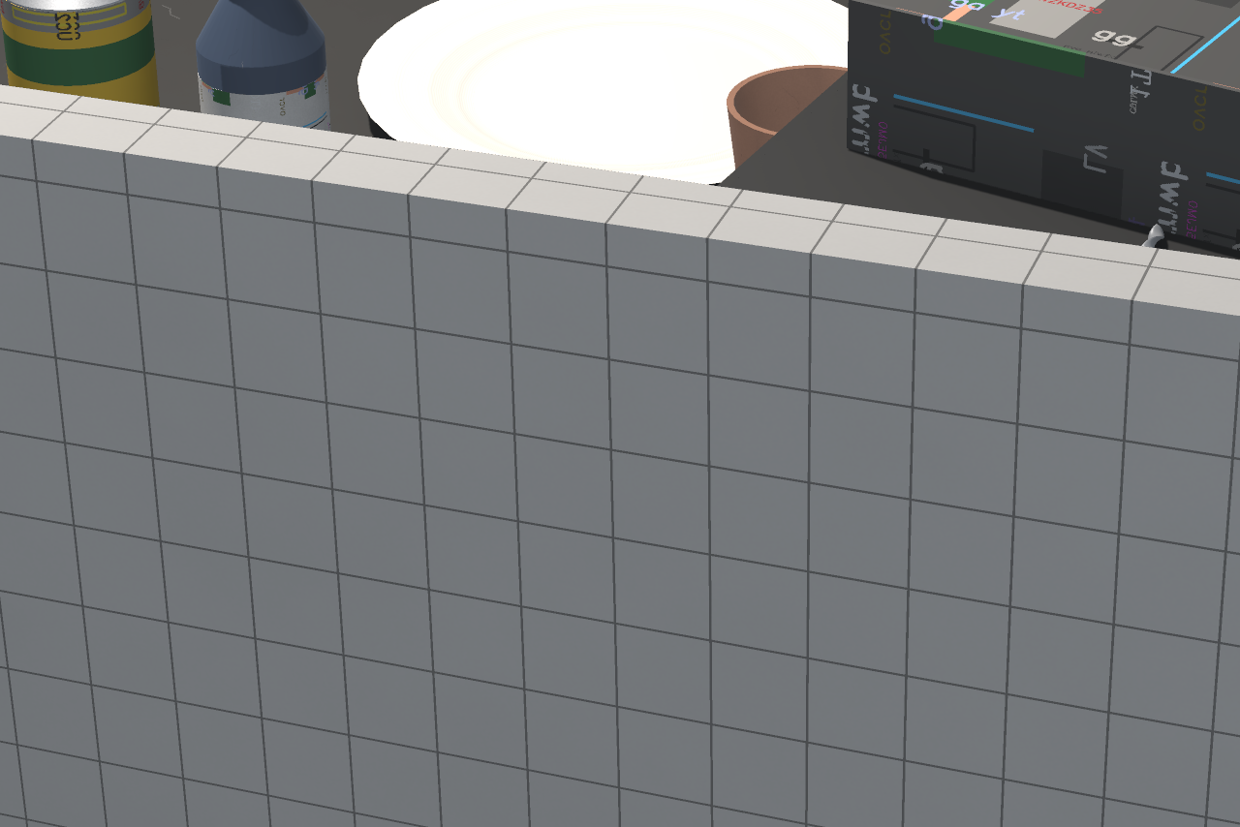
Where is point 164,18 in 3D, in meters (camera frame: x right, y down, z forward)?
(-0.233, -0.202, 1.889)

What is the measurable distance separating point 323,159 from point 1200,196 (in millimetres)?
657

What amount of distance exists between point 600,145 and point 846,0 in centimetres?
21.5

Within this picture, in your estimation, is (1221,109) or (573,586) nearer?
(573,586)

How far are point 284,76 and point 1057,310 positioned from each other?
102.2 centimetres

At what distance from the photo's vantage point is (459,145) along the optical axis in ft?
5.66

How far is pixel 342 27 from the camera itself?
1876 mm

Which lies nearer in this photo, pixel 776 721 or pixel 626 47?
pixel 776 721

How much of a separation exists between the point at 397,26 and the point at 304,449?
3.778ft

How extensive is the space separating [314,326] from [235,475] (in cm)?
4.0

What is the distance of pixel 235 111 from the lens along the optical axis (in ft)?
5.33

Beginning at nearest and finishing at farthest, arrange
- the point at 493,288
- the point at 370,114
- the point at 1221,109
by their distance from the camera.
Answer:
the point at 493,288 < the point at 1221,109 < the point at 370,114

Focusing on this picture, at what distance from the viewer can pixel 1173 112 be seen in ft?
4.18

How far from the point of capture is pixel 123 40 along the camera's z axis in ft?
5.33

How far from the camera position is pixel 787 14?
1848mm

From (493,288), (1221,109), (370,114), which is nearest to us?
(493,288)

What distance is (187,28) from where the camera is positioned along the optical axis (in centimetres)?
187.8

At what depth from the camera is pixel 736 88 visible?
1.58 metres

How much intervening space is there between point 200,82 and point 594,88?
235 millimetres

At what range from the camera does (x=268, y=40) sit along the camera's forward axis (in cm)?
161.4

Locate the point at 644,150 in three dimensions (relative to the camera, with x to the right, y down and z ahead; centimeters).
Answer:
(1.2, -12.3, 173.6)

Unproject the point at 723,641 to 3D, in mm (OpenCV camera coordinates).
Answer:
(19, 42, 688)

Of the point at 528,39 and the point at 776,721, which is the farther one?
the point at 528,39
